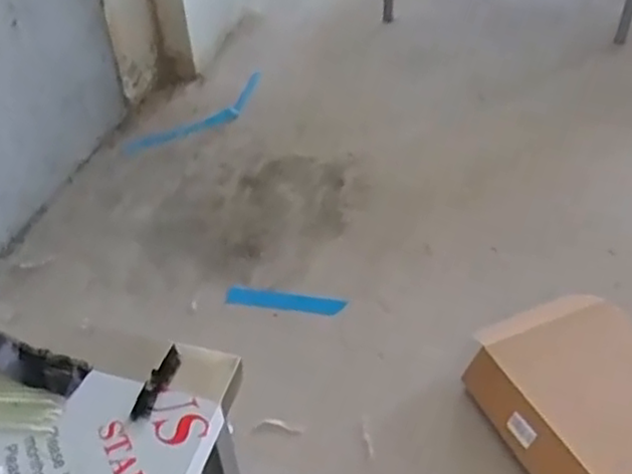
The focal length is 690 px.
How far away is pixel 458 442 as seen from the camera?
3.576 feet

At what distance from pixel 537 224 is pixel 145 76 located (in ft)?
3.64

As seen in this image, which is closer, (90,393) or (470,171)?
(90,393)

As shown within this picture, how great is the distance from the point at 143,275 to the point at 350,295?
423mm

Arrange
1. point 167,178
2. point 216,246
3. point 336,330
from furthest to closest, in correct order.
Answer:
point 167,178, point 216,246, point 336,330

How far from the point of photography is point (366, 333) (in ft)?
4.16

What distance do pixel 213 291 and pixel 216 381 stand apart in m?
0.70

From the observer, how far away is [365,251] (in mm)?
1386

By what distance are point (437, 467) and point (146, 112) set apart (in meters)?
1.22

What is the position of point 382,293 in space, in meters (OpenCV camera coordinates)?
(0.125, 0.107, 1.314)

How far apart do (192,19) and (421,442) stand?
53.83 inches

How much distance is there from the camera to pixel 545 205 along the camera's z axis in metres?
1.48

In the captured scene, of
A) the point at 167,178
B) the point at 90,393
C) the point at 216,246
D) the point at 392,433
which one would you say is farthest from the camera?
the point at 167,178

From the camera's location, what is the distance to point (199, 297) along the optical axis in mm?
1351

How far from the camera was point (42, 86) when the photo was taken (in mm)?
1502

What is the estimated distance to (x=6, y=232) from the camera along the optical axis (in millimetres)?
1474

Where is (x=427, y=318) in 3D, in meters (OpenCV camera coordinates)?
(0.208, 0.153, 1.298)

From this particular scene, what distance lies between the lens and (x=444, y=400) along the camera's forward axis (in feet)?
3.71

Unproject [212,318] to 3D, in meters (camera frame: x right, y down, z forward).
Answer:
(-0.197, 0.156, 1.322)

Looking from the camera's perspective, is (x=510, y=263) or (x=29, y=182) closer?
(x=510, y=263)

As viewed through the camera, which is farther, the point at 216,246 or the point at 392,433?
the point at 216,246

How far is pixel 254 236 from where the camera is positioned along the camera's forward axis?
1511 mm

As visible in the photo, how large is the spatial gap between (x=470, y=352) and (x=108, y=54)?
3.621 ft
